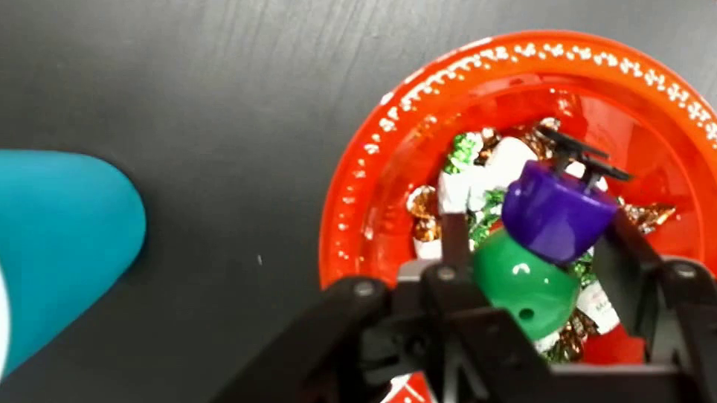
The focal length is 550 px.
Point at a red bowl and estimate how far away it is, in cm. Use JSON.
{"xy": [520, 78], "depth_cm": 21.1}
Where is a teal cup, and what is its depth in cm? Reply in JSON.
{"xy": [47, 212], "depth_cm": 17.4}
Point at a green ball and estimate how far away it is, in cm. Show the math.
Location: (526, 286)
Edge pixels: (481, 244), (566, 320)
Size in the image = √((566 − 481)² + (320 − 244)²) = 114 px
Real size ≈ 3.2 cm
Depth = focal length × real size ÷ size in the image = 550 × 3.2 ÷ 114 = 15.4 cm
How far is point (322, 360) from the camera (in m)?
0.095
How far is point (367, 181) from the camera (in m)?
0.207
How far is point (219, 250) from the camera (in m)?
0.258
